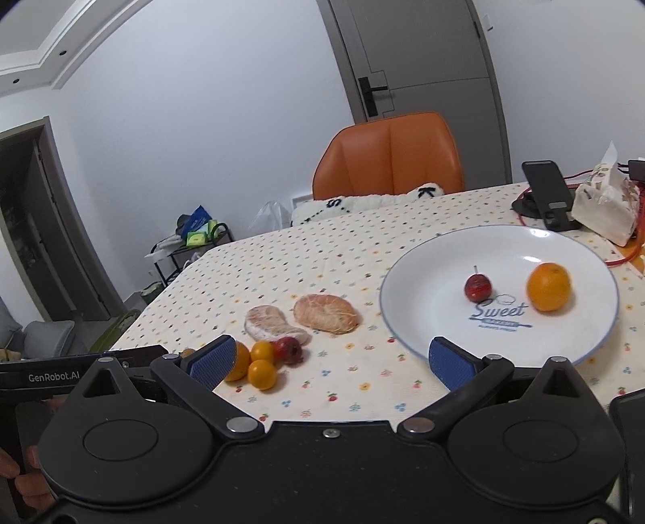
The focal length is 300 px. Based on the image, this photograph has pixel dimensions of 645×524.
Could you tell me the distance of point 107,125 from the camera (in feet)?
5.54

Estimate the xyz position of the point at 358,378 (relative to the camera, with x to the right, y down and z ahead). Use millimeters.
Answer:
(20, 86, 220)

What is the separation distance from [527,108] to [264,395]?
5.154 feet

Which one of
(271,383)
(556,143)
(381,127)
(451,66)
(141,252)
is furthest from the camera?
(141,252)

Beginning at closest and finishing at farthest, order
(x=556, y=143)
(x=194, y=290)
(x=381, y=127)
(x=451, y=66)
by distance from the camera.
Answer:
(x=194, y=290) → (x=381, y=127) → (x=556, y=143) → (x=451, y=66)

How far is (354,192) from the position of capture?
35.73 inches

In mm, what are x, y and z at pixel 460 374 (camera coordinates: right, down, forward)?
(47, 39, 98)

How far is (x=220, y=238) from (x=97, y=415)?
194.6 centimetres

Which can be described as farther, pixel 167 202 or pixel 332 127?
pixel 167 202

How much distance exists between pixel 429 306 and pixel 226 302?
267 millimetres

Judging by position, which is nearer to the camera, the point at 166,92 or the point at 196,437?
the point at 196,437

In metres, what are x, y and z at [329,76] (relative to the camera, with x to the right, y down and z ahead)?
(-0.016, -1.071, 1.457)

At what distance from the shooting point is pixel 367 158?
0.86m

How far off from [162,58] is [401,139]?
71.90 inches

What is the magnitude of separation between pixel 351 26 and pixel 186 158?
1353 millimetres

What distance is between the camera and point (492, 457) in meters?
0.04

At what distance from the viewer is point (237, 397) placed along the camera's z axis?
0.23 metres

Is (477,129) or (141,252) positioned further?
(141,252)

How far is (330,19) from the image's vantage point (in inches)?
49.75

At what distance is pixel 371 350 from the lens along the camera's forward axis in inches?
9.63

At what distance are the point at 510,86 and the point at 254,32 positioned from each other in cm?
147.8

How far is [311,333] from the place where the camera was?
28.7cm

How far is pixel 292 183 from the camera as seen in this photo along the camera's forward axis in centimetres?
179.9
